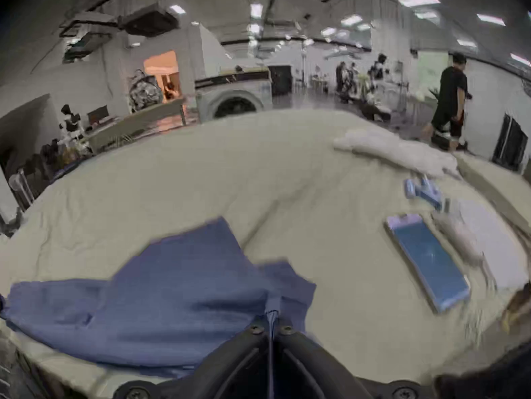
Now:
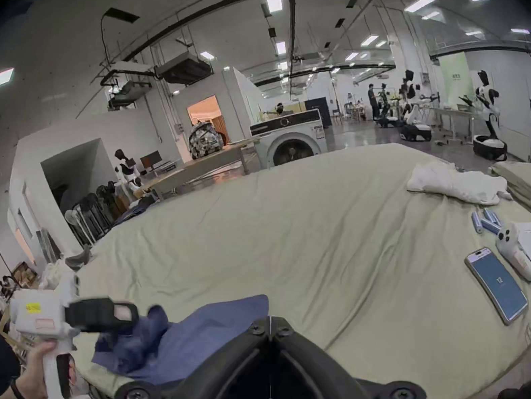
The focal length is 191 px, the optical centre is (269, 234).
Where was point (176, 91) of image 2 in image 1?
[135, 43]
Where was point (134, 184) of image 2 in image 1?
[77, 141]
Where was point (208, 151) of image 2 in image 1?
[147, 104]
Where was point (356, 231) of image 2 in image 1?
[257, 181]
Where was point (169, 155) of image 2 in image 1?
[117, 110]
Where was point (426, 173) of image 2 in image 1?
[362, 135]
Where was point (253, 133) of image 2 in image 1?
[197, 87]
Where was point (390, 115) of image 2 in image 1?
[353, 93]
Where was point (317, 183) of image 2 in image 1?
[240, 136]
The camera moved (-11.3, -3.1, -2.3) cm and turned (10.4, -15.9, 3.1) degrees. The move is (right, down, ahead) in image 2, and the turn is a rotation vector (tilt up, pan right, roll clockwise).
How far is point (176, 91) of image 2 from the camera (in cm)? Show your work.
In image 1: (135, 43)
Lens distortion: too large to triangulate
Depth ≈ 463.3 cm
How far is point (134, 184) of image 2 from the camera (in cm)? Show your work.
In image 1: (77, 141)
Lens distortion: too large to triangulate
Depth ≈ 327.7 cm
